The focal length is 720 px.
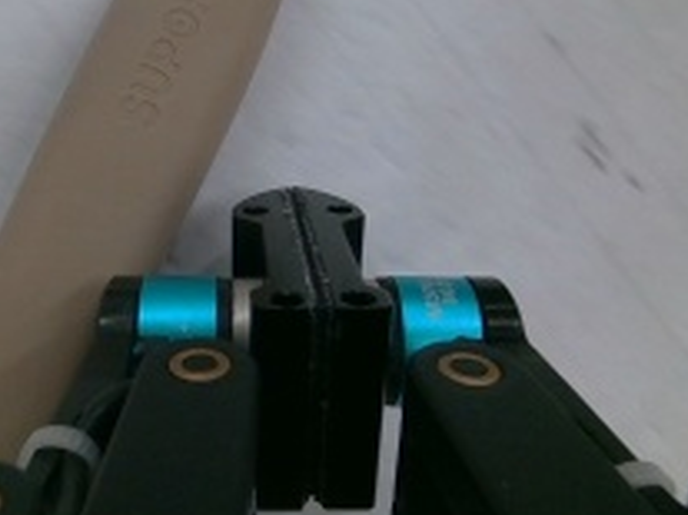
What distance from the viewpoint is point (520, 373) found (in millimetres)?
73

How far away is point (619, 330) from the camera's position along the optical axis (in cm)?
13.4

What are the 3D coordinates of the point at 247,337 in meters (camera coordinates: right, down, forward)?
(-0.010, 0.008, 0.076)

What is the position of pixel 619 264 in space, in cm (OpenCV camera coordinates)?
(4.8, 0.1, 13.7)

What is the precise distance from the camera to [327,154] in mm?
119

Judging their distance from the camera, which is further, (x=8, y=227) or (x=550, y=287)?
(x=550, y=287)

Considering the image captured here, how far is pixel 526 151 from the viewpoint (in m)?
0.135

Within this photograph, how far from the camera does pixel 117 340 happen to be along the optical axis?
74 mm

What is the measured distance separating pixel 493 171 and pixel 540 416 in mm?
70

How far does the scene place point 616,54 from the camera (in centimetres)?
14.7

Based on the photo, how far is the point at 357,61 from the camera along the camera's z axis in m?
0.125

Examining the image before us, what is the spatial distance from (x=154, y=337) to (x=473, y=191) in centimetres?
7.1

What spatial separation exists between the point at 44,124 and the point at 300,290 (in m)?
0.053

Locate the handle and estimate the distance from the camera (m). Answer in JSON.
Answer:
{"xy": [141, 137], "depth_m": 0.092}

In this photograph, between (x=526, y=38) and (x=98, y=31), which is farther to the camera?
(x=526, y=38)

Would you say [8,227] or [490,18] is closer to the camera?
[8,227]

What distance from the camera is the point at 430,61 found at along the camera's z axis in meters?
0.131
